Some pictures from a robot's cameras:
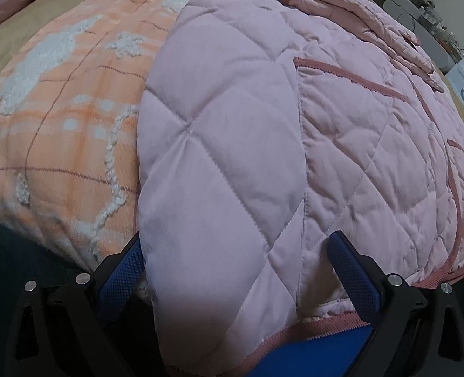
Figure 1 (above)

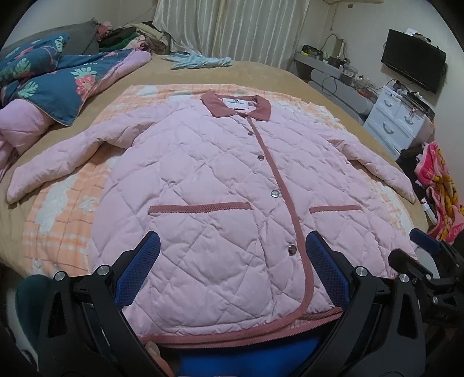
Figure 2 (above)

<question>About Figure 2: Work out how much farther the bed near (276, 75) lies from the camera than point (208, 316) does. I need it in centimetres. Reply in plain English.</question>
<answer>The gap is 100.1cm.</answer>
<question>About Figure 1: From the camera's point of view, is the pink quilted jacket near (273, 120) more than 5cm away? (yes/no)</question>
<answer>yes</answer>
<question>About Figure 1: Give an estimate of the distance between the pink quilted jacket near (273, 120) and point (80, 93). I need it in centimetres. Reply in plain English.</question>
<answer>It comes to 12.5cm.</answer>
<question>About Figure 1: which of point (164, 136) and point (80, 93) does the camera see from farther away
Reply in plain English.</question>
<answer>Point (80, 93), by depth.</answer>
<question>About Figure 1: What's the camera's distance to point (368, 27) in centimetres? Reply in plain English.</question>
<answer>Roughly 20.7cm.</answer>
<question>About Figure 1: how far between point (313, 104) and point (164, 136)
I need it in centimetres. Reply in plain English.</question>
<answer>It comes to 8.7cm.</answer>
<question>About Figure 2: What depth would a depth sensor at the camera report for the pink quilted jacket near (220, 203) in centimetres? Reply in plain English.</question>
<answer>24.6cm, roughly.</answer>
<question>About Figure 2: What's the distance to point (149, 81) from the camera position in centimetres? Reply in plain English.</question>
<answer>Approximately 72.6cm.</answer>
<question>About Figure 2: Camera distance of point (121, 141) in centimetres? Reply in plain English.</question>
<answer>31.8cm from the camera.</answer>
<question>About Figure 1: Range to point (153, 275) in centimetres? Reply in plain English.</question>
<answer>The depth is 7.9cm.</answer>
